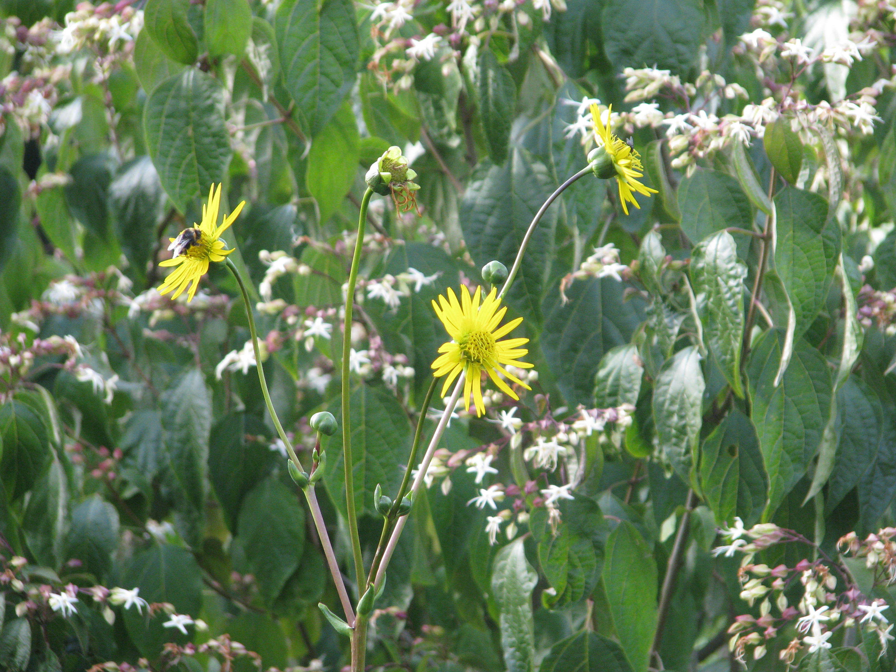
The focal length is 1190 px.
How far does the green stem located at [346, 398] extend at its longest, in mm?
195 mm
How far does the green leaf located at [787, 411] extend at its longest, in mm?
127 mm
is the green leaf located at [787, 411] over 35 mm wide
yes
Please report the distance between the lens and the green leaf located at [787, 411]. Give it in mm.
802 mm
